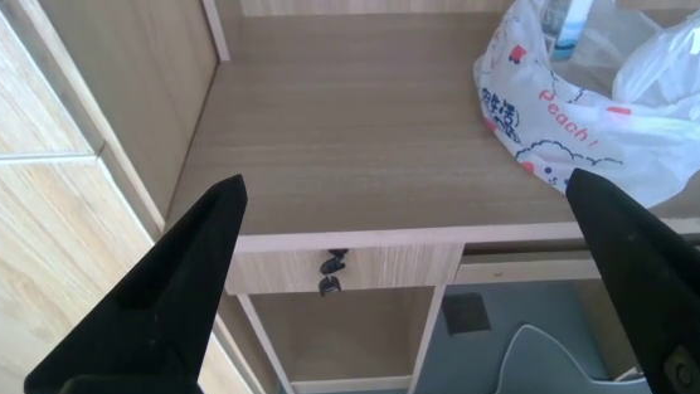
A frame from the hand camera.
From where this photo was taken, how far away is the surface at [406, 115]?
21 inches
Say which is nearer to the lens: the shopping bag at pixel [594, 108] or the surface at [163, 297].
the surface at [163, 297]
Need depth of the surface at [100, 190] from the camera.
15 inches
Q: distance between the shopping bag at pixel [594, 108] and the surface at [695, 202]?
7 inches
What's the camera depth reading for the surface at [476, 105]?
22 inches
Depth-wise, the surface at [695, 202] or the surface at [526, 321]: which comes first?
the surface at [695, 202]
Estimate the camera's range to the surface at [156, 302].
3 inches
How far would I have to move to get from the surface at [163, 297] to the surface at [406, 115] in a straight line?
19 inches
